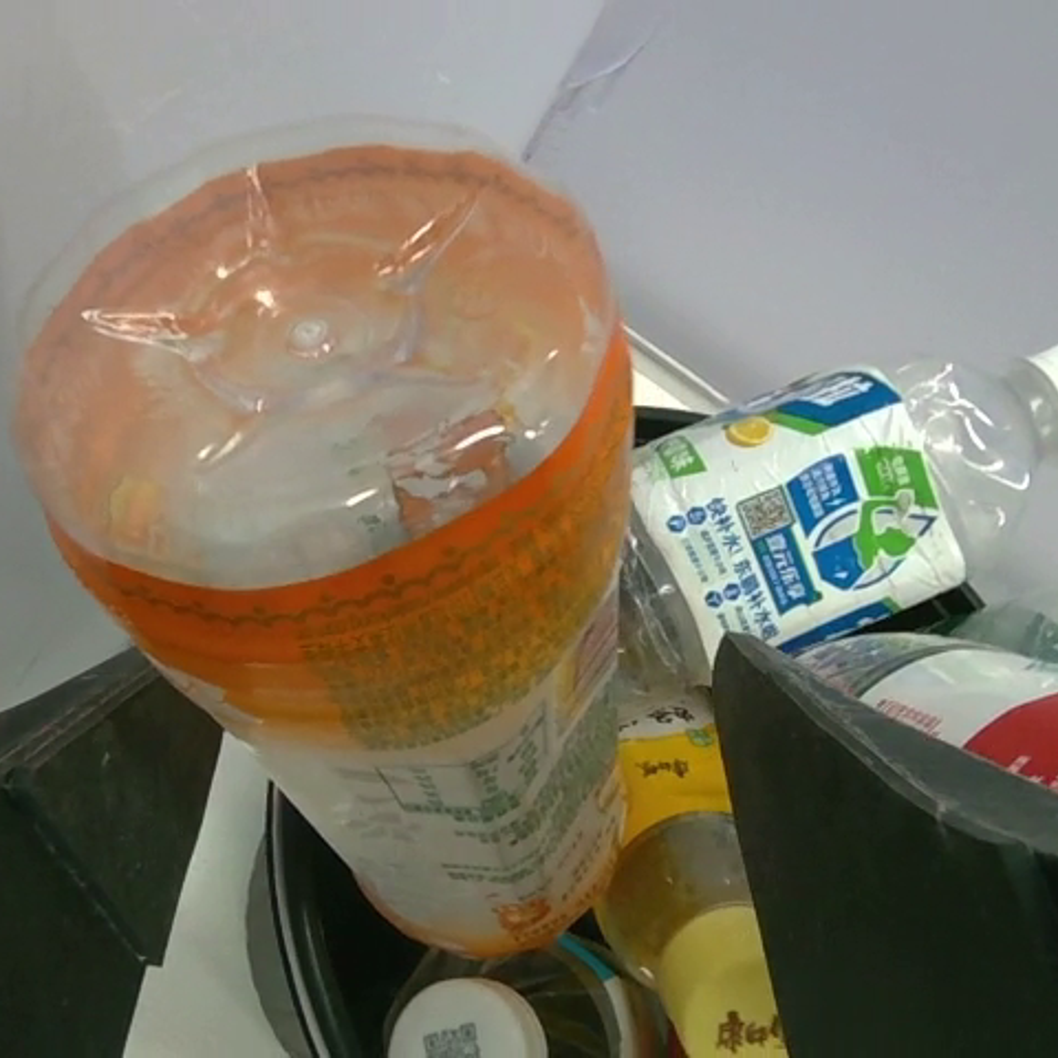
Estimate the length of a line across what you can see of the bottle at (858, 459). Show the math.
Actual span ≈ 6.1 cm
Opposite edges: (824, 373), (915, 603)
Apparent span = sqrt((915 - 824)^2 + (603 - 373)^2) = 247 px
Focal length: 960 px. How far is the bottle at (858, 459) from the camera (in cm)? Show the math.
Distance from the camera = focal length * actual span / apparent span = 960 * 6.1 / 247 = 23.7 cm
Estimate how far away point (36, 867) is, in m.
0.09
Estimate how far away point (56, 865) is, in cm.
9.5
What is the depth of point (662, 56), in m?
0.55
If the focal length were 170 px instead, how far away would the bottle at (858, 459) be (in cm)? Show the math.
Distance from the camera = focal length * actual span / apparent span = 170 * 6.1 / 247 = 4.2 cm
